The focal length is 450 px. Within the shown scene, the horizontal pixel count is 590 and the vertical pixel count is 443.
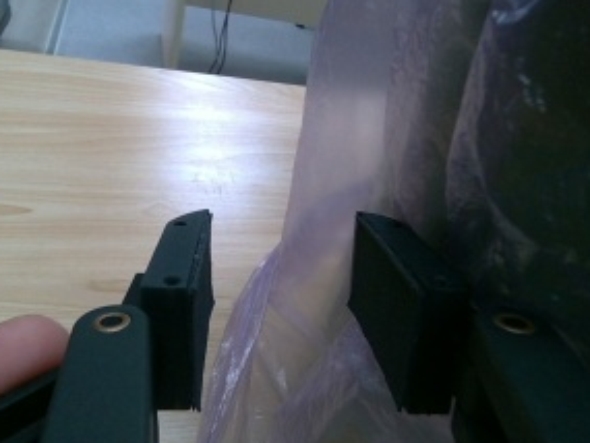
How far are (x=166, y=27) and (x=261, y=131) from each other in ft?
4.73

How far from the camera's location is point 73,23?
177.2cm

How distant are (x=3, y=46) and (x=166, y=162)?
1.65 meters

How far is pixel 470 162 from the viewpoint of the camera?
0.08 m

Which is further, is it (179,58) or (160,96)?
(179,58)

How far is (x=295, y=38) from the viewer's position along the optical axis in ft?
7.60

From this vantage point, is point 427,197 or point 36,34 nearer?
point 427,197

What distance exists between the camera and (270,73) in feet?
6.38

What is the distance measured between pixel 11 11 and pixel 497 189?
2.03m

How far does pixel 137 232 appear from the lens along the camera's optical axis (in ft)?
0.81

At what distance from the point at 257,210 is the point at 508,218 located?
22.6 cm

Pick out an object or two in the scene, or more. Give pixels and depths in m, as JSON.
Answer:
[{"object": "pale wooden table", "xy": [13, 131], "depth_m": 0.278}]

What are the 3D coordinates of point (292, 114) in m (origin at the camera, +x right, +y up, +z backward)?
(-0.003, 0.095, -0.402)

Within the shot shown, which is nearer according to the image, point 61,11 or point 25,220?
point 25,220

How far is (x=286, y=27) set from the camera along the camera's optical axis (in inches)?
94.38

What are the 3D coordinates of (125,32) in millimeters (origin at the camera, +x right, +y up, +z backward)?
(-727, 813, -1843)

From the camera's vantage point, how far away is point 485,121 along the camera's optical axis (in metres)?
0.08

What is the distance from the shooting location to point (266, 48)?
2129mm
